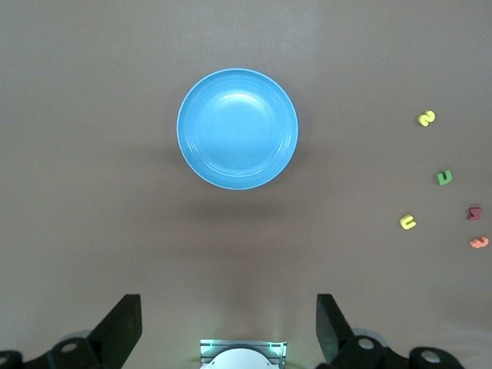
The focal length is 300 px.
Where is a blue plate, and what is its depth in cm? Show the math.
Position in the image: (238, 118)
Opposite edges: (237, 68), (237, 189)
Span in pixels = 189 − 68 = 121 px
Physical span ≈ 19.6 cm
Distance = focal length × physical span ÷ span in pixels = 300 × 19.6 ÷ 121 = 48.6 cm
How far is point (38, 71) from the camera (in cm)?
47.2
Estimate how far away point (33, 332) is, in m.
0.645
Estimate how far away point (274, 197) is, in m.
0.550
